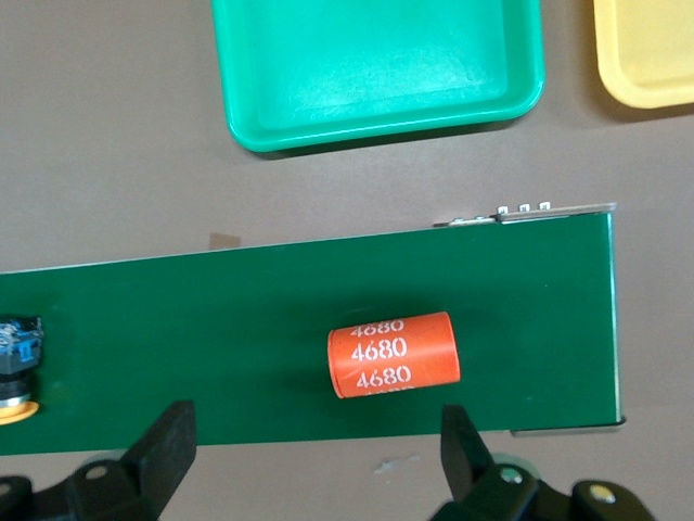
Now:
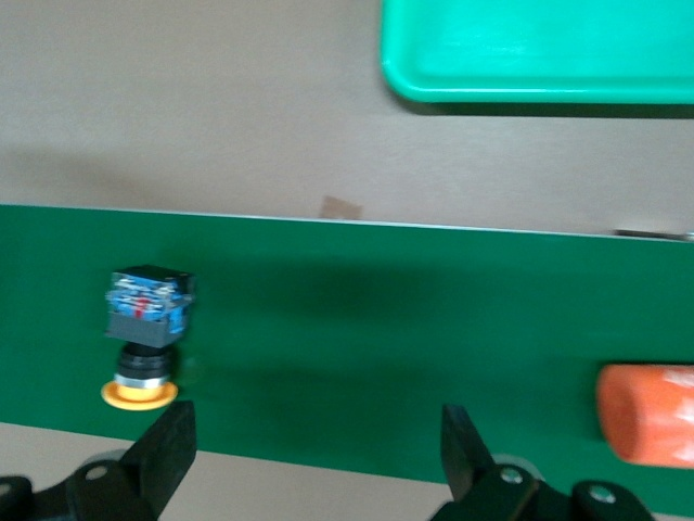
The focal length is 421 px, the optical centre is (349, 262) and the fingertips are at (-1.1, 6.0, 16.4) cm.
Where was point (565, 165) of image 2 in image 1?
[385, 181]
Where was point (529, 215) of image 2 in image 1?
[367, 223]
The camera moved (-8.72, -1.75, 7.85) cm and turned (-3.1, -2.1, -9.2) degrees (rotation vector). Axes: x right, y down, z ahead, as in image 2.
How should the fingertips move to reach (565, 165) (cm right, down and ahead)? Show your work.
In image 1: (385, 181)
Lens distortion: small
Without the rotation = (385, 181) rotated by (3.1, 2.1, 9.2) degrees = (416, 165)
Disparity in x = 416 − 565 = -149 px
Pixels from centre = 416 − 349 = 67 px
Depth = (focal length × move right − pixels from centre × move ahead) / disparity = (421 × (-8.72) − 67 × 7.85) / (-149) = (-3671.12 − 525.95) / (-149) = -4197.07 / (-149) = 28.2 cm
Right of the camera = (x − centre x) × depth / focal length = (565 − 349) × 28.2 / 421 = 14.5 cm
Down from the camera = (y − centre y) × depth / focal length = (165 − 262) × 28.2 / 421 = -6.5 cm
From the fingertips = (right, down, depth) − fingertips = (14.5, -6.5, 28.2) − (-1.1, 6.0, 16.4) = (15.6, -12.5, 11.8) cm
Between the fingers? no
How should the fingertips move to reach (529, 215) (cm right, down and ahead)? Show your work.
In image 1: (367, 223)
Lens distortion: small
Without the rotation = (367, 223) rotated by (3.1, 2.1, 9.2) degrees = (390, 205)
Disparity in x = 390 − 529 = -139 px
Pixels from centre = 390 − 349 = 41 px
Depth = (focal length × move right − pixels from centre × move ahead) / disparity = (421 × (-8.72) − 41 × 7.85) / (-139) = (-3671.12 − 321.85) / (-139) = -3992.97 / (-139) = 28.7 cm
Right of the camera = (x − centre x) × depth / focal length = (529 − 349) × 28.7 / 421 = 12.3 cm
Down from the camera = (y − centre y) × depth / focal length = (215 − 262) × 28.7 / 421 = -3.2 cm
From the fingertips = (right, down, depth) − fingertips = (12.3, -3.2, 28.7) − (-1.1, 6.0, 16.4) = (13.4, -9.2, 12.3) cm
Between the fingers? no
